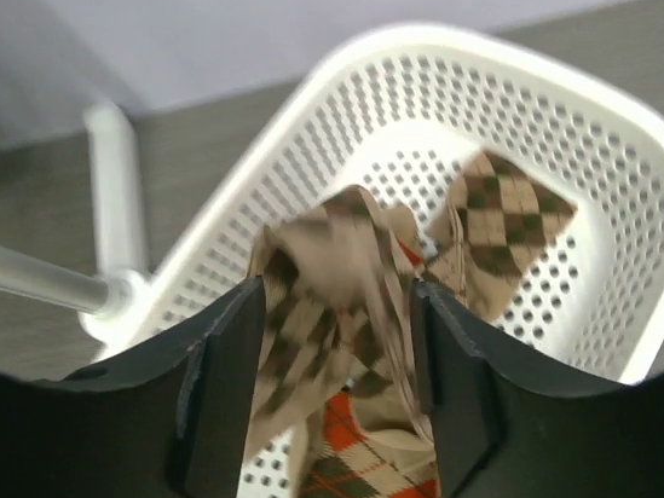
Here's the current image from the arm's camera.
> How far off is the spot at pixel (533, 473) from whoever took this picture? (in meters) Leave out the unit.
0.061
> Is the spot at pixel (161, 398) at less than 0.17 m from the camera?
yes
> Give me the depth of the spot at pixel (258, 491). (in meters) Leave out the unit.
0.313
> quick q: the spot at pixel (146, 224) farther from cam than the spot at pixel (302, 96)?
yes
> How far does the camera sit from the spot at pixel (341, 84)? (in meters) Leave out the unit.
0.313
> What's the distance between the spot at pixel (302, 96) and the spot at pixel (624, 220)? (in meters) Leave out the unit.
0.217
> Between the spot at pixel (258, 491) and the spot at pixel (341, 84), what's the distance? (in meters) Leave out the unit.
0.274
